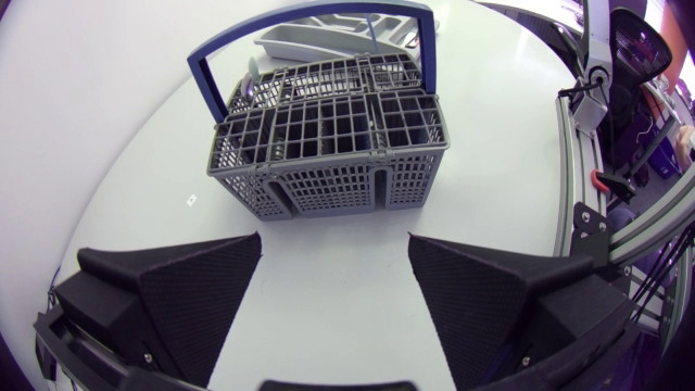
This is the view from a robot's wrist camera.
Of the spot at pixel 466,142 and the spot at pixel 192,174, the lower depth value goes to the spot at pixel 466,142.
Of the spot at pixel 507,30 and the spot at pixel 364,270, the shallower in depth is the spot at pixel 364,270.
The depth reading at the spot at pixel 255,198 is 25.4 cm.
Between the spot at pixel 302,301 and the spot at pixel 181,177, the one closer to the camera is the spot at pixel 302,301.
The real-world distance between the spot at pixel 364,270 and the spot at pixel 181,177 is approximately 34.1 cm.
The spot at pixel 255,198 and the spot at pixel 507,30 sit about 79.0 cm from each other.
